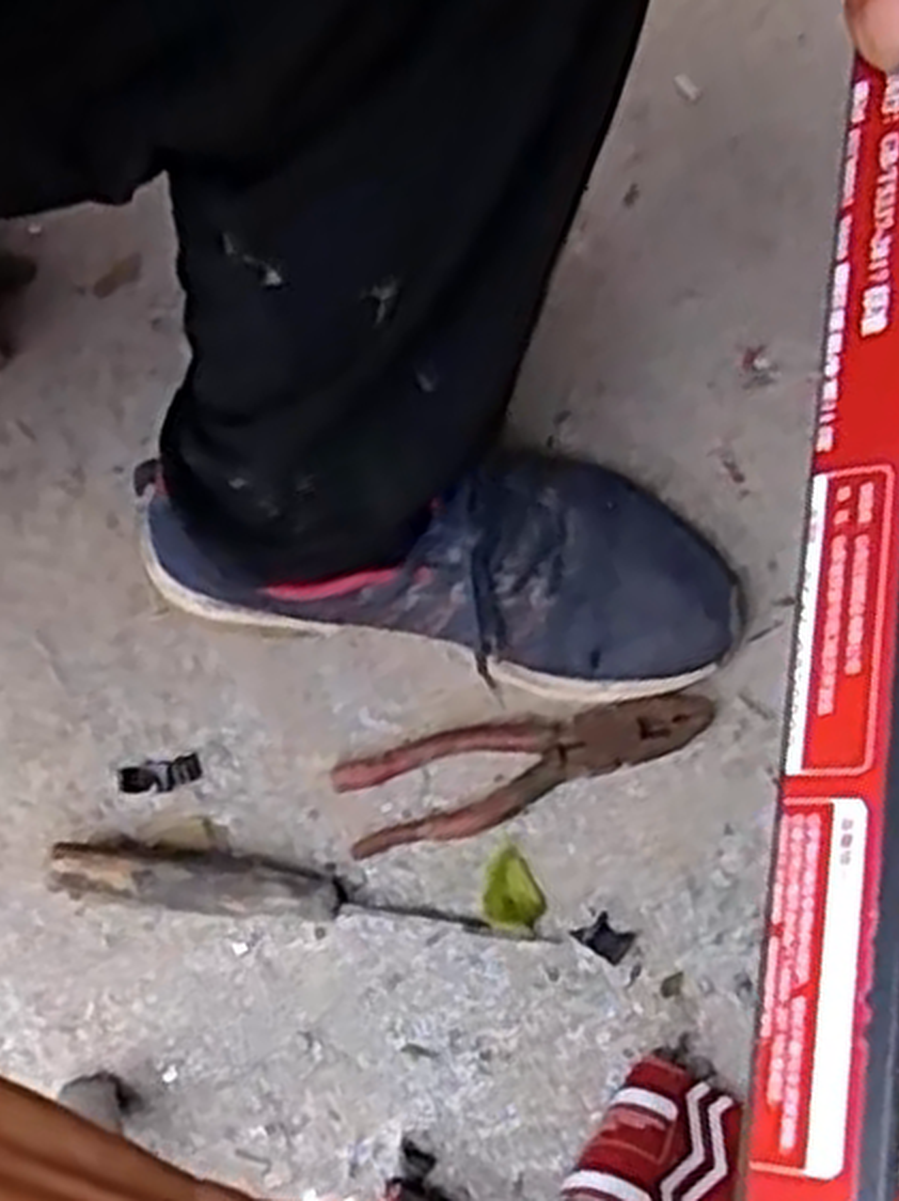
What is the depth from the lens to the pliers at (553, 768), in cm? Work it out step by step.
Edge pixels: (337, 791), (708, 698)
Real span across the view ≈ 17.7 cm
Span in pixels = √((708 − 337)² + (791 − 698)²) = 382 px
Focal length ≈ 1440 px
Depth = focal length × real span ÷ span in pixels = 1440 × 17.7 ÷ 382 = 66.7 cm
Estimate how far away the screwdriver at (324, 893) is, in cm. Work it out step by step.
Edge pixels: (87, 893), (539, 932)
Real span across the view ≈ 20.0 cm
Span in pixels = √((539 − 87)² + (932 − 893)²) = 454 px
Depth = focal length × real span ÷ span in pixels = 1440 × 20.0 ÷ 454 = 63.4 cm
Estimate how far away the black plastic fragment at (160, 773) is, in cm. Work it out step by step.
Edge pixels: (117, 783), (202, 768)
Real span across the view ≈ 4.0 cm
Span in pixels = √((202 − 117)² + (783 − 768)²) = 86 px
Depth = focal length × real span ÷ span in pixels = 1440 × 4.0 ÷ 86 = 67.0 cm
